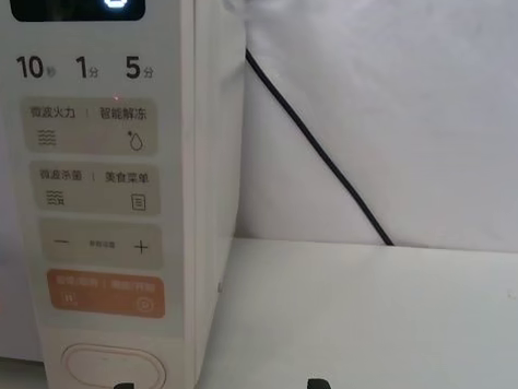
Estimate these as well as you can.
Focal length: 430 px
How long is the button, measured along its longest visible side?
0.057 m

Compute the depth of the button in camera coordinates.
0.230 m

